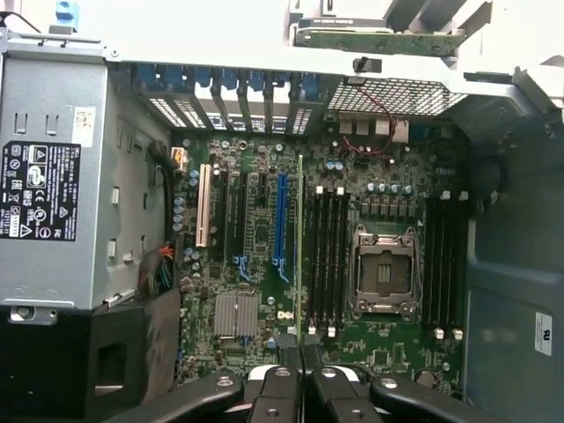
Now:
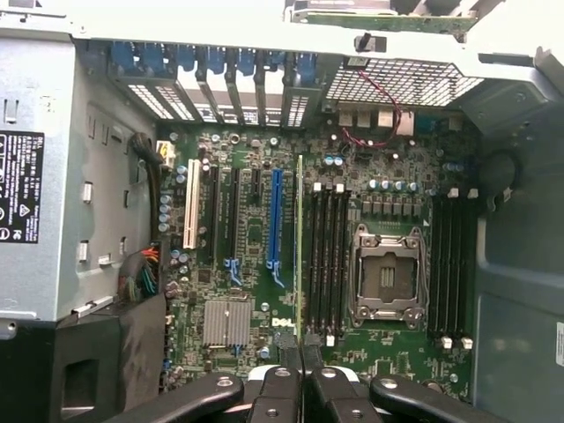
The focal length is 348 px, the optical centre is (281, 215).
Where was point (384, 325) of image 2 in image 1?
[381, 318]
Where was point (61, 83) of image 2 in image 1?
[95, 100]
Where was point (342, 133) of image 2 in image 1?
[342, 141]
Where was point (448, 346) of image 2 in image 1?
[441, 337]
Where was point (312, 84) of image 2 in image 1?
[315, 98]
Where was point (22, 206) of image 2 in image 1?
[61, 208]
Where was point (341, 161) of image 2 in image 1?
[341, 166]
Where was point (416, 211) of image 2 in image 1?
[411, 212]
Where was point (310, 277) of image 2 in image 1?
[313, 273]
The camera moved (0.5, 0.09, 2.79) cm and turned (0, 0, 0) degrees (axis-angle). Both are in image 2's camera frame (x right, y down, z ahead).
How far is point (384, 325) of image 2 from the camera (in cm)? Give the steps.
Match in image 1: (381, 318)
Lens distortion: small
Without the rotation = (381, 318) rotated by (0, 0, 0) degrees = (381, 318)
Disparity in y = 318 - 325 = -7 px, too small to triangulate
Depth by eye ≈ 34.9 cm
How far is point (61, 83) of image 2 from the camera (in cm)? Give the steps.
Match in image 1: (95, 100)
Lens distortion: small
Without the rotation = (95, 100) rotated by (0, 0, 0) degrees = (95, 100)
Disparity in x = 95 - 61 = 34 px
Pixels from centre = 95 - 281 = -186 px
Depth = (focal length * move right - pixels from centre * move ahead) / disparity = (348 * 0.5 - (-186) * 2.79) / 34 = (174 - (-518.94)) / 34 = 692.94 / 34 = 20.4 cm
